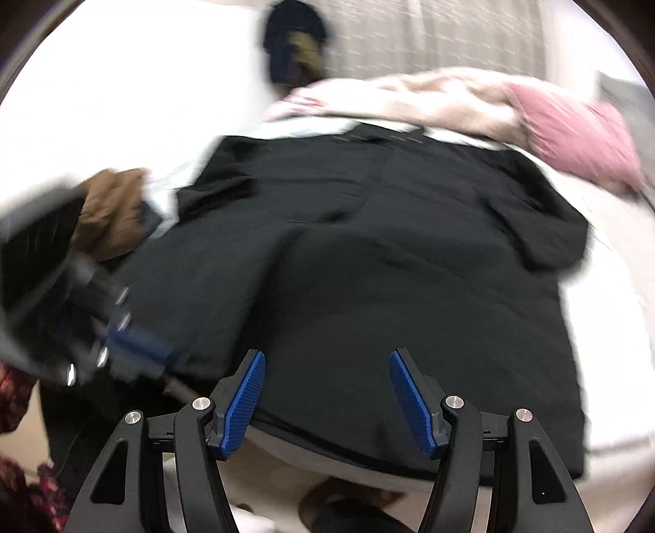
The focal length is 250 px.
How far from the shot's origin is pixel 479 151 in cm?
44.0

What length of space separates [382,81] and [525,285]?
1.178 metres

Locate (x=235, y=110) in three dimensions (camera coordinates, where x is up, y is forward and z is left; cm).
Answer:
(139.6, 155.0, 72.9)

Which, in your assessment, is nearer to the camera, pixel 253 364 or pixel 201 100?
pixel 253 364

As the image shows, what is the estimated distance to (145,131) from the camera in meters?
1.001

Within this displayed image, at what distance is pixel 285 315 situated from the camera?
0.202m

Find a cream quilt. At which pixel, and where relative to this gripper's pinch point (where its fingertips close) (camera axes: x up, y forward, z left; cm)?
[409, 99], offset (75.2, 60.4, -31.4)

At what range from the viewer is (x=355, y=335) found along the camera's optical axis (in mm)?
193

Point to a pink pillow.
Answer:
(573, 131)

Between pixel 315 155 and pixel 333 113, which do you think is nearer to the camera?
pixel 315 155

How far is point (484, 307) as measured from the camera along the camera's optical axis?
0.199 m

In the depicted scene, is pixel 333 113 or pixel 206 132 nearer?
pixel 333 113

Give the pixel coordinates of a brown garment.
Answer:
[111,209]

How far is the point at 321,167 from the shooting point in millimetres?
429

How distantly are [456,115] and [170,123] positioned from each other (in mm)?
1593

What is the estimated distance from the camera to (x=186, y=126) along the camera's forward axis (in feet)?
4.106

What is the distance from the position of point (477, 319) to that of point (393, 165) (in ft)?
1.079

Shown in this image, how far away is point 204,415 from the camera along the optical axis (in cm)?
6.8

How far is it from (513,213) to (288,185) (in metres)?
0.360

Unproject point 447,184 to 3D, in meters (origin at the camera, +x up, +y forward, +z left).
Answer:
(0.162, 0.348, -0.192)
